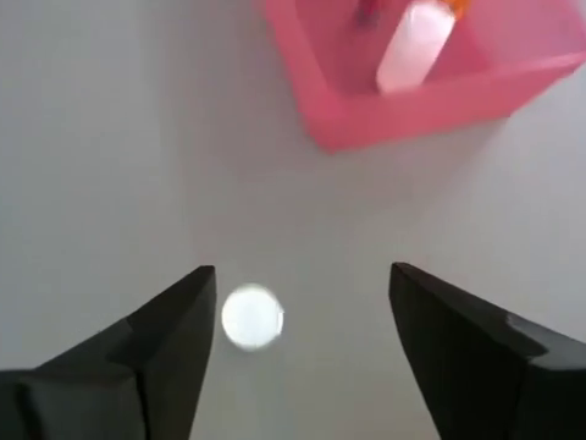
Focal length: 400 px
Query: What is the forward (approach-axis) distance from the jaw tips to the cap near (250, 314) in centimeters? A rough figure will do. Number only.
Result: 5
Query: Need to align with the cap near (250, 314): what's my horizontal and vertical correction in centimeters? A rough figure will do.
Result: left: 2, down: 4
